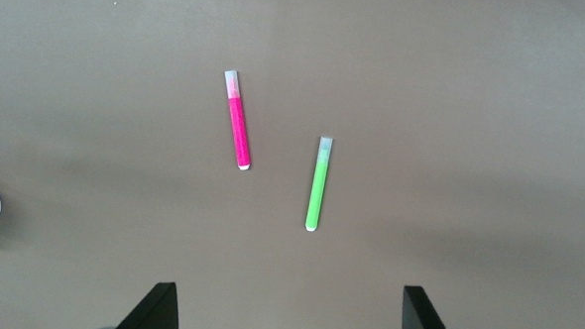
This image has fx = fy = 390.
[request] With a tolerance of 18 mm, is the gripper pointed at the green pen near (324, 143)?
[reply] nope
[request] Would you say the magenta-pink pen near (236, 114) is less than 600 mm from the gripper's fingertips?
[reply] yep
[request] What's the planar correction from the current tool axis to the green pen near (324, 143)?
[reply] 21 mm right, then 35 mm up
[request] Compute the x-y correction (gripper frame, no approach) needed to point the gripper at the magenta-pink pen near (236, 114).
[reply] 96 mm left, then 73 mm up
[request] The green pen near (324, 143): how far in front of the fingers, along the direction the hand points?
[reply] 354 mm
